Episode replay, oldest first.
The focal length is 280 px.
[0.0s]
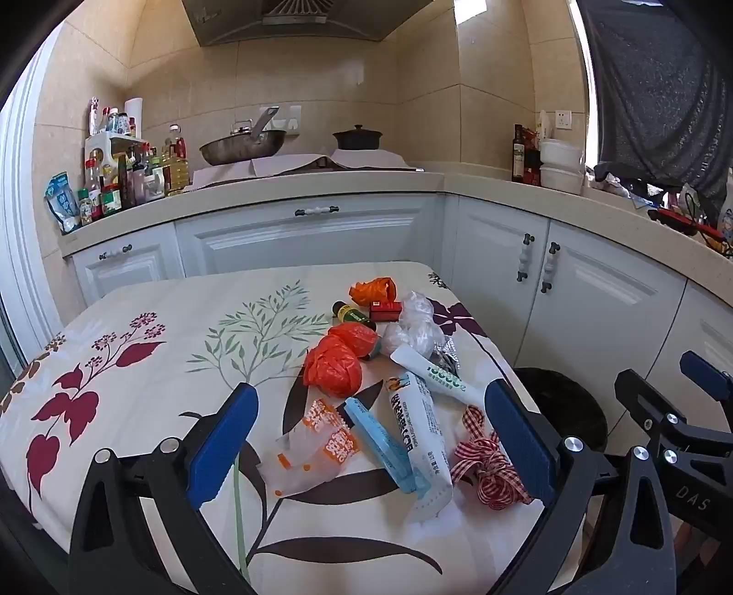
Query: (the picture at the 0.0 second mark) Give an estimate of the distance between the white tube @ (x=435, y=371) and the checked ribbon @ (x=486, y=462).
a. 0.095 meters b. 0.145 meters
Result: a.
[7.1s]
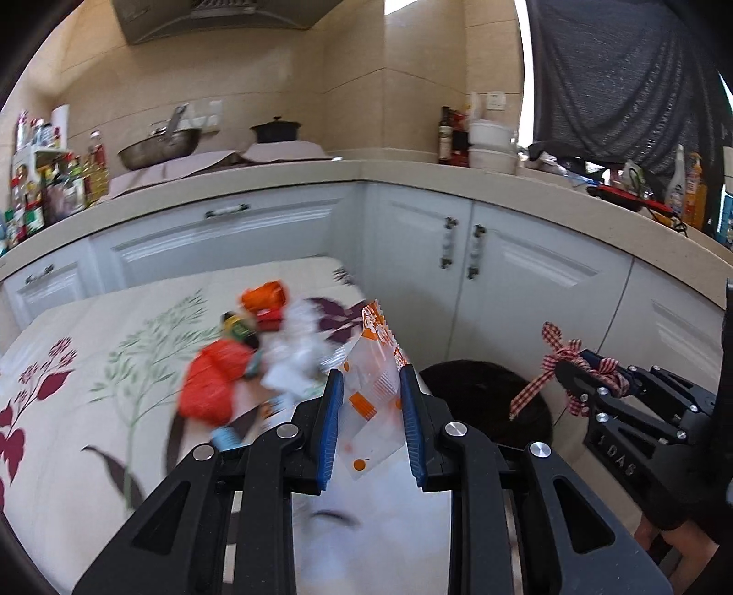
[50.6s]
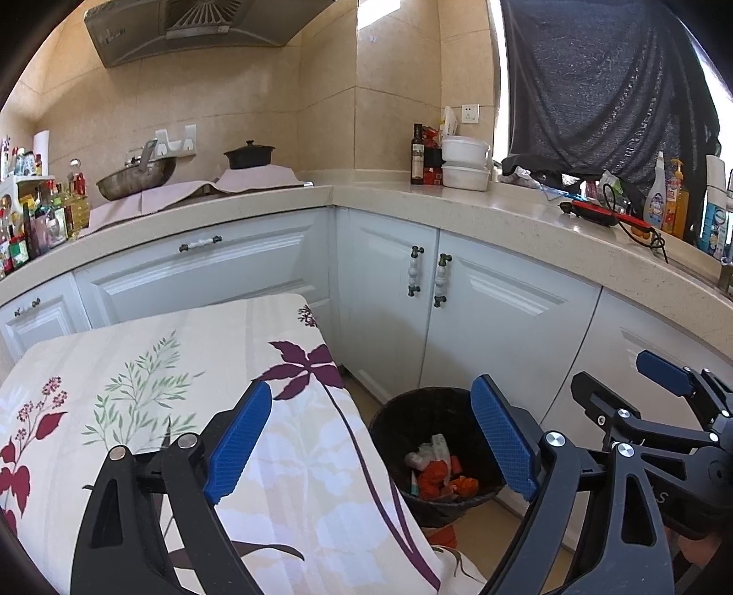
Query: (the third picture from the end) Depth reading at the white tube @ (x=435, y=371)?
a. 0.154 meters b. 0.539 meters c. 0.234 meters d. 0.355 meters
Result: c.
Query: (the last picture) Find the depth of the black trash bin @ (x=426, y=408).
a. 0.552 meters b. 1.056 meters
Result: a.
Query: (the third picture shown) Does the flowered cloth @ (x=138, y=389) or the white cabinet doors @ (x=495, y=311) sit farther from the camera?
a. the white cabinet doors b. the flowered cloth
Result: a.
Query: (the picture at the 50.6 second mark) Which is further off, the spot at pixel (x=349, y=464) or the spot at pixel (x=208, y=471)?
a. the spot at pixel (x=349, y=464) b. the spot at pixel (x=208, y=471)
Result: a.
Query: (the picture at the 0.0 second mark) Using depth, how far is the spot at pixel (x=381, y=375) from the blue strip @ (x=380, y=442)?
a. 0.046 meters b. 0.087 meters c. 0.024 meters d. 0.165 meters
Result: b.
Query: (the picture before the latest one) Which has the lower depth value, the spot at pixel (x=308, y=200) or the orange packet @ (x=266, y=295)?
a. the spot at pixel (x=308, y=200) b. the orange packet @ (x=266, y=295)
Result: b.
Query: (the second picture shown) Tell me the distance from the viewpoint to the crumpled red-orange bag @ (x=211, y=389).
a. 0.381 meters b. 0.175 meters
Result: b.
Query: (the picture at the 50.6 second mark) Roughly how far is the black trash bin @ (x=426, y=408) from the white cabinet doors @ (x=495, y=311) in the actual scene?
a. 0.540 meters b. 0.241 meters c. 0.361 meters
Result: b.
